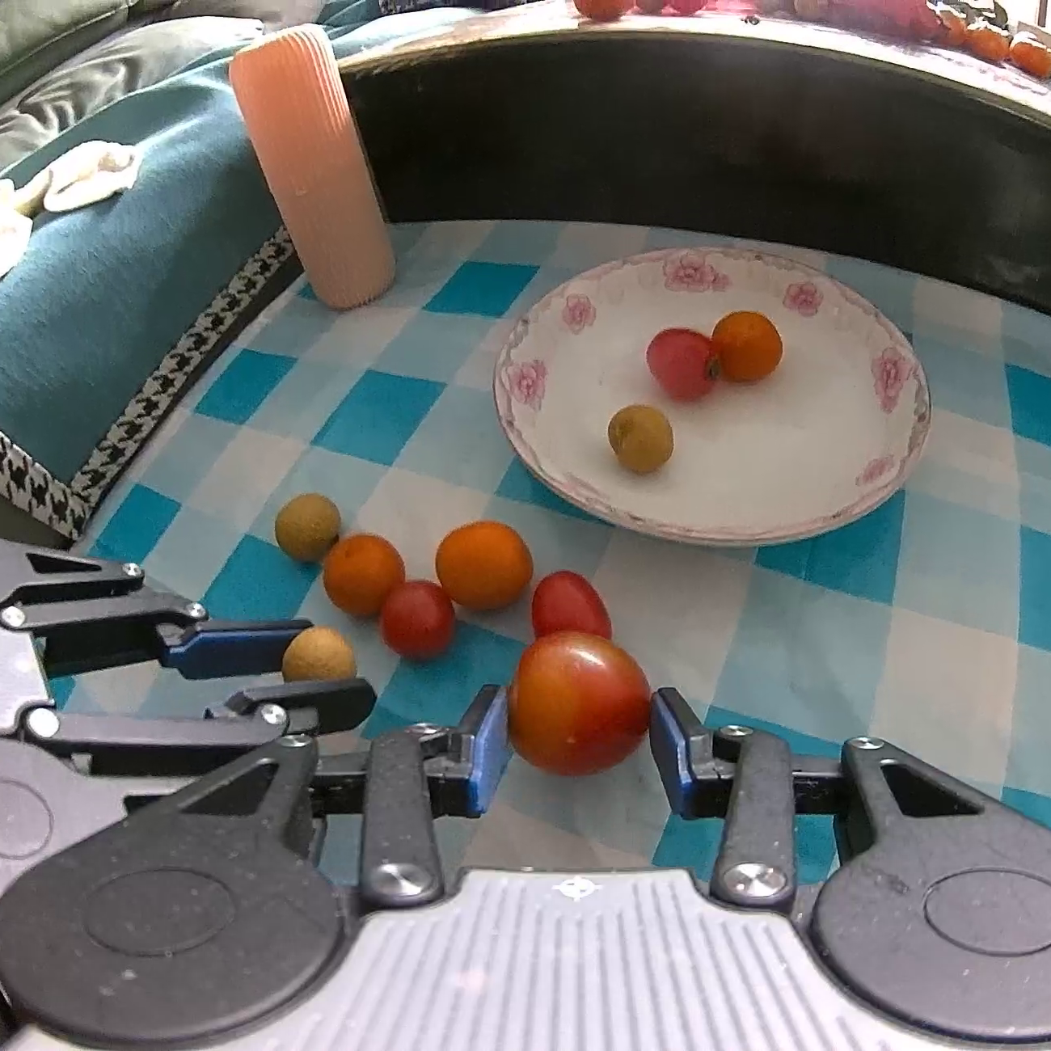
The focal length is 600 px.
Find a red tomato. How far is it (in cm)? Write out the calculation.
Position in the image: (579, 694)
Edges: (578, 632), (578, 774)
Span in the image = 774 - 632 = 142 px
True span ≈ 3.4 cm
Distance = focal length × true span / span in the image = 600 × 3.4 / 142 = 14.4 cm
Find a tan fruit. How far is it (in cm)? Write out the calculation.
Position in the image: (642, 439)
Edges: (626, 406), (657, 469)
Span in the image = √((657 - 626)² + (469 - 406)²) = 70 px
True span ≈ 2.7 cm
Distance = focal length × true span / span in the image = 600 × 2.7 / 70 = 23.1 cm
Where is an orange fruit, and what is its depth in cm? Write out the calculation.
Position in the image: (484, 559)
Edges: (439, 580), (529, 550)
Span in the image = √((529 - 439)² + (580 - 550)²) = 95 px
True span ≈ 3.4 cm
Distance = focal length × true span / span in the image = 600 × 3.4 / 95 = 21.5 cm
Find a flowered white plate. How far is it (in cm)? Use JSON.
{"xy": [795, 453], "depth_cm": 23.3}
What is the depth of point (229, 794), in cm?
7.2
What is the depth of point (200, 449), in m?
0.294
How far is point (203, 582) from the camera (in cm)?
24.8
